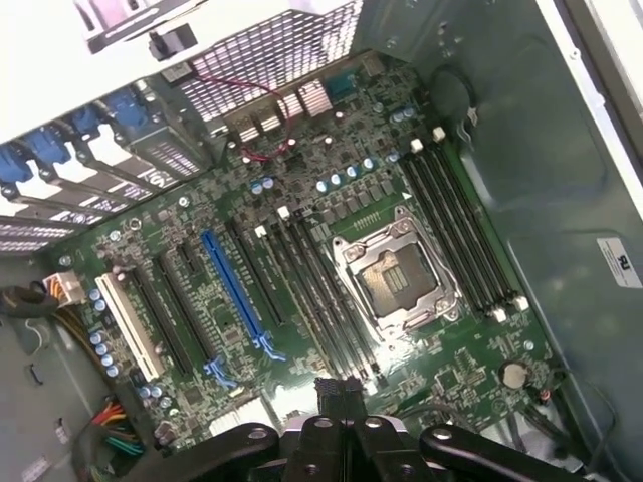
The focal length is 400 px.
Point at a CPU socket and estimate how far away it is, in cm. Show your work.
Pixel: (396, 276)
Edge pixels: (374, 232), (421, 326)
Apparent span = sqrt((421 - 374)**2 + (326 - 232)**2) = 105 px
True span ~ 8.3 cm
Depth = focal length * true span / apparent span = 400 * 8.3 / 105 = 31.6 cm
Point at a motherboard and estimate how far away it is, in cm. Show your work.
Pixel: (345, 256)
Edge pixels: (138, 394), (483, 208)
Apparent span = sqrt((483 - 138)**2 + (394 - 208)**2) = 392 px
True span ~ 31.0 cm
Depth = focal length * true span / apparent span = 400 * 31.0 / 392 = 31.6 cm
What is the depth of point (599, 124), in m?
0.17
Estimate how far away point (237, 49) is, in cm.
20.5
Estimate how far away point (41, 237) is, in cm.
27.1
